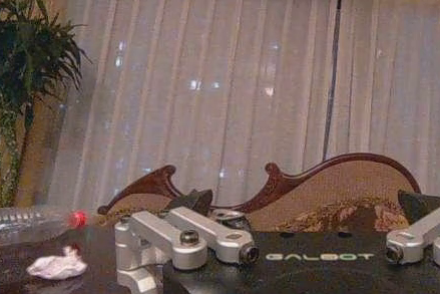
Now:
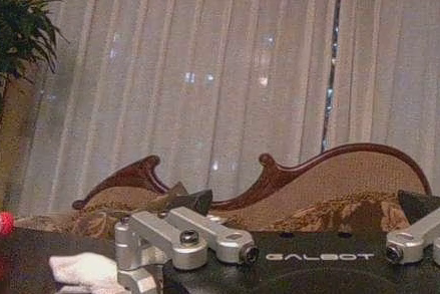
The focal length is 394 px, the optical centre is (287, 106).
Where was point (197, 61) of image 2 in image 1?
[207, 77]
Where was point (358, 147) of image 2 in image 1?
[356, 156]
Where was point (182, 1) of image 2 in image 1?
[194, 22]
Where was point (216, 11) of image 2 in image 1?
[225, 31]
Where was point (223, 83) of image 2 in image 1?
[231, 98]
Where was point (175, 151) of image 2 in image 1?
[188, 160]
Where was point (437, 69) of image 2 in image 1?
[430, 83]
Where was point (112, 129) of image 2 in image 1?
[130, 141]
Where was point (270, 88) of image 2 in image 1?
[275, 102]
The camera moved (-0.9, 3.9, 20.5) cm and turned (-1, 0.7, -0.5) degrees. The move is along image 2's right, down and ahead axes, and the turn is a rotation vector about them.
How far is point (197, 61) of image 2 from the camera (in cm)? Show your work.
Match in image 1: (207, 77)
Lens distortion: small
Corrected for the turn = (207, 77) rotated by (1, -0.7, 0.5) degrees = (202, 69)
Disparity in y = 69 - 61 = 8 px, too small to triangulate
Estimated depth: about 262.1 cm
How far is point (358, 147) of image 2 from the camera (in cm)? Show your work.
Match in image 1: (356, 156)
Lens distortion: small
Corrected for the turn = (356, 156) rotated by (1, -0.7, 0.5) degrees = (351, 150)
Disparity in x = 351 - 358 = -7 px, too small to triangulate
Estimated depth: about 192.8 cm
